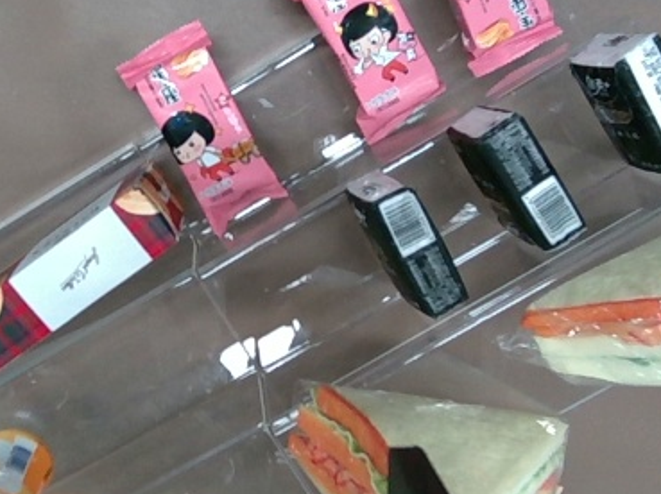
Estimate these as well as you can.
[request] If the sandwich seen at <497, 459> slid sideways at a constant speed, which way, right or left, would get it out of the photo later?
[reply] Left.
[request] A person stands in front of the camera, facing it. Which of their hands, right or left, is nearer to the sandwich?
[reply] Left.
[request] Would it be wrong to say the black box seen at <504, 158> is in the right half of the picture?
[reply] No.
